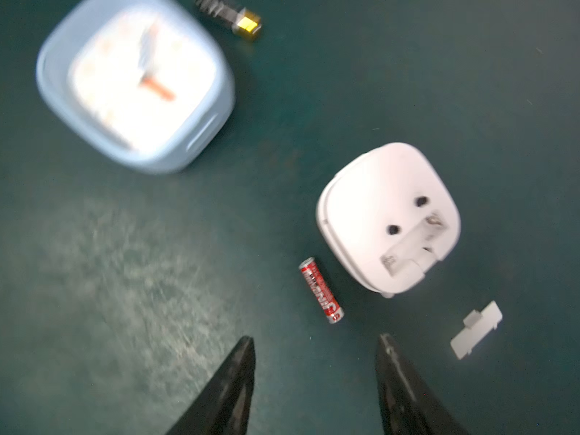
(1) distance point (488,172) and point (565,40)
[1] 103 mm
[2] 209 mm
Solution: 2
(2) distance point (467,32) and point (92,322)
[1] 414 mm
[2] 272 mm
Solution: 1
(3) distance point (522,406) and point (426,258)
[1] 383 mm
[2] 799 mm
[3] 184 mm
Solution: 3
